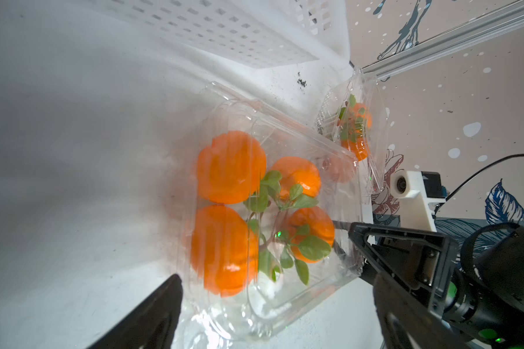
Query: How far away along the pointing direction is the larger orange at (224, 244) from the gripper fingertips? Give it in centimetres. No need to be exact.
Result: around 3 centimeters
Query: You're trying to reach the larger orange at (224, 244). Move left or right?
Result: left
